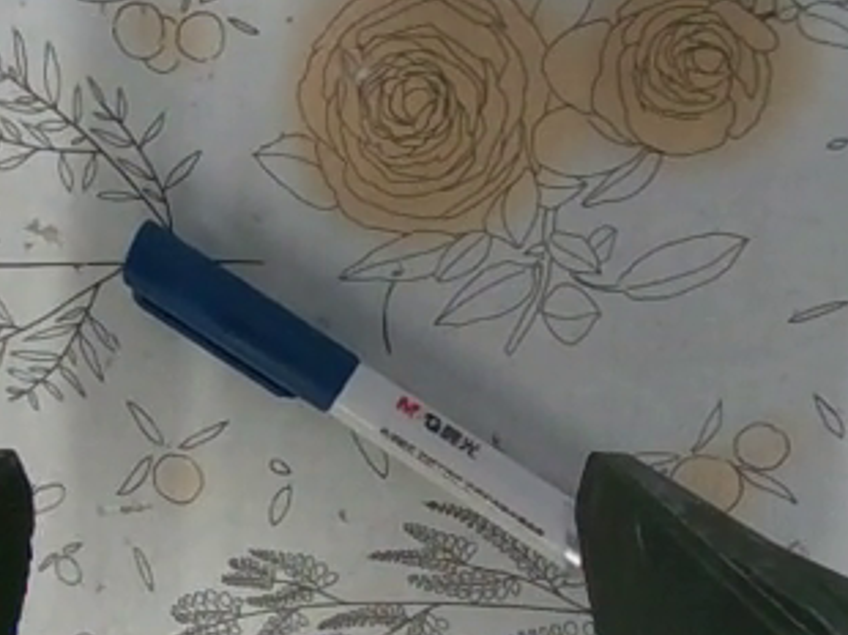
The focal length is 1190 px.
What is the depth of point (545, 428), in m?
0.196
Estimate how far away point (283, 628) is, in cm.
21.0
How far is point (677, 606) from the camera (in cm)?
11.0
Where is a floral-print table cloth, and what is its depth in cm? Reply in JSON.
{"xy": [783, 47], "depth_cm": 17.9}
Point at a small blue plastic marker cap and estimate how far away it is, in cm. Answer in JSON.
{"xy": [195, 294], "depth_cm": 19.1}
